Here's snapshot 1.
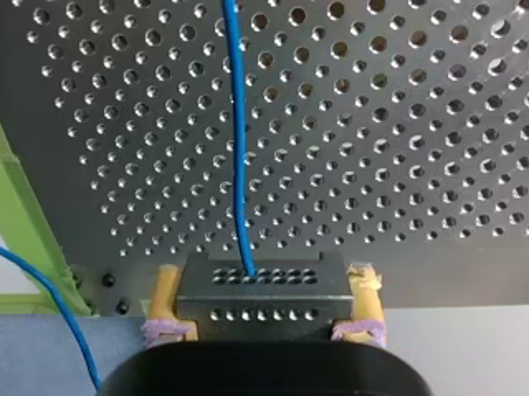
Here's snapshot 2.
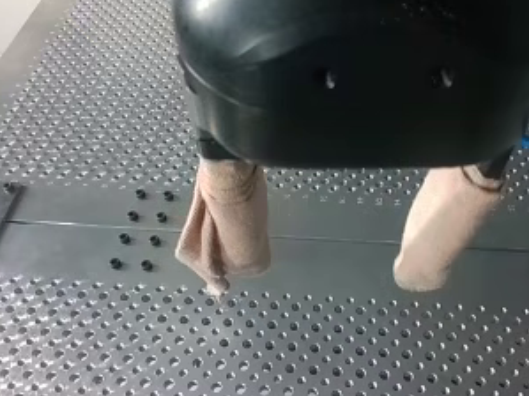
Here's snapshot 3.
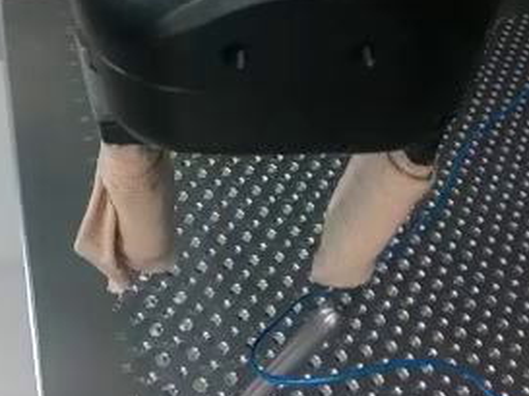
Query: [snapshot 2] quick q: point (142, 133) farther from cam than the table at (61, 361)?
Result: yes
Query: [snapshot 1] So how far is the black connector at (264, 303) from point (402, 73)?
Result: 20.4 centimeters
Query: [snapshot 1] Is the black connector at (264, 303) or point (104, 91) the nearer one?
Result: the black connector at (264, 303)
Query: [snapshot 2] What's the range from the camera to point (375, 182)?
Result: 59.1 centimeters
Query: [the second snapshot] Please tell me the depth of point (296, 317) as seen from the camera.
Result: 48.6 centimeters
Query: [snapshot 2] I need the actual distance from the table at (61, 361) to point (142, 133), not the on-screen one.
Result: 29.0 centimeters
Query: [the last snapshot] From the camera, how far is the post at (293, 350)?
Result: 26.9 centimeters
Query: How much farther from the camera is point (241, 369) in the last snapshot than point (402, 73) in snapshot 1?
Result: 10.5 centimeters
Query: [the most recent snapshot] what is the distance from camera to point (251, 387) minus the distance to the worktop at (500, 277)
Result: -16.8 centimeters
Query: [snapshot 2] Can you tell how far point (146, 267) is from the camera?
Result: 53.0 centimeters
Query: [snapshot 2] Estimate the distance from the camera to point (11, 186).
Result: 61.0 centimeters
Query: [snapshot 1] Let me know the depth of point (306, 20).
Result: 26.4 centimeters
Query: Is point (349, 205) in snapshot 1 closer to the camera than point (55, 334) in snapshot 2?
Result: yes
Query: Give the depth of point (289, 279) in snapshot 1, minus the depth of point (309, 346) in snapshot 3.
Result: -14.8 centimeters
